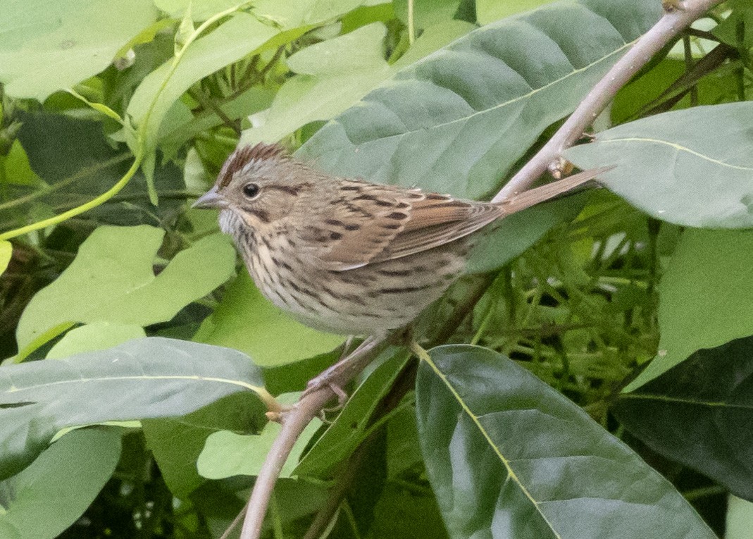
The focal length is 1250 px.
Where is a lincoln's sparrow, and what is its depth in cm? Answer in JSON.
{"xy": [350, 240], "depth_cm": 41.6}
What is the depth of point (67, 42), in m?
0.40
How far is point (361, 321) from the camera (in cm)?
39.8
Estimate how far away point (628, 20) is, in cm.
36.1
